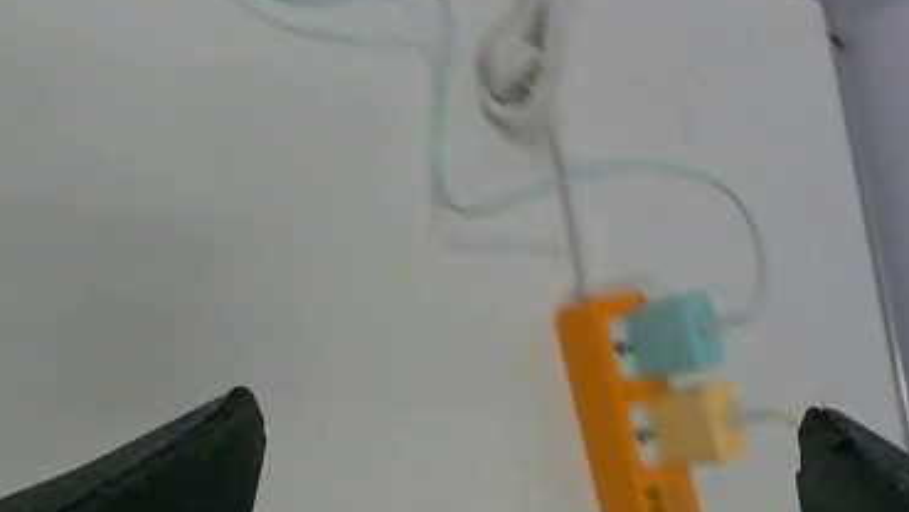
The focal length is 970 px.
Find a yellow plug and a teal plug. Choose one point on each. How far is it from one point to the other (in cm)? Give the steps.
Yellow plug: pixel (693, 424), depth ≈ 52.1 cm
Teal plug: pixel (676, 333), depth ≈ 52.2 cm
Gap in the image plane ≈ 5.0 cm
Depth gap = 52.2 - 52.1 = 0.1 cm
Straight-line distance = sqrt(gap in the image plane^2 + depth gap^2) = sqrt(5.0^2 + 0.1^2) = 5.0 cm
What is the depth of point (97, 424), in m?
0.365
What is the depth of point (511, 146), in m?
0.559
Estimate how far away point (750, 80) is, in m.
0.768
